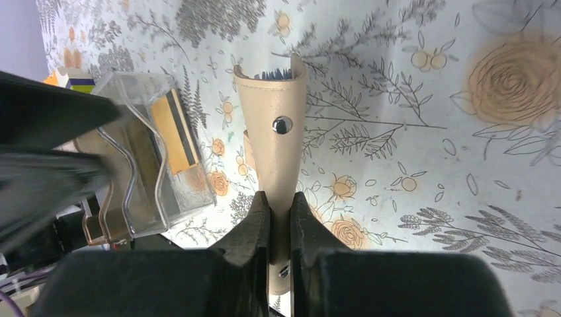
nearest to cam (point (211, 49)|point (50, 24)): Point (211, 49).
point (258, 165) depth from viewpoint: 11.8 centimeters.
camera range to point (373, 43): 18.1 centimeters.
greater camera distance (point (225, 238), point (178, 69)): Point (178, 69).
